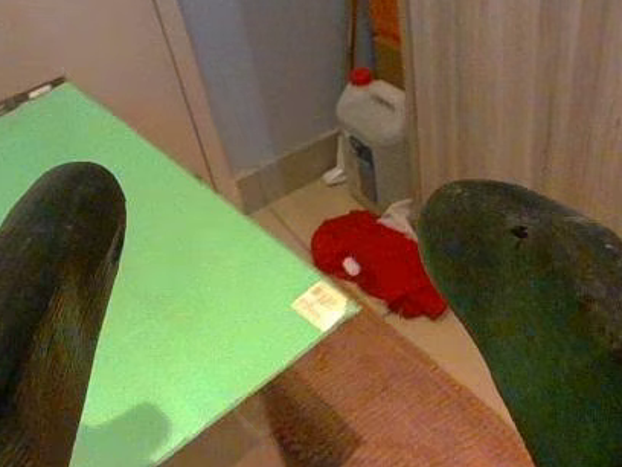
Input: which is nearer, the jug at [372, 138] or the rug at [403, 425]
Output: That's the rug.
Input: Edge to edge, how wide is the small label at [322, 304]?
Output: Maybe 2.9 cm.
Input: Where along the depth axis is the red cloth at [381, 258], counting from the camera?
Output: Maybe 107.9 cm.
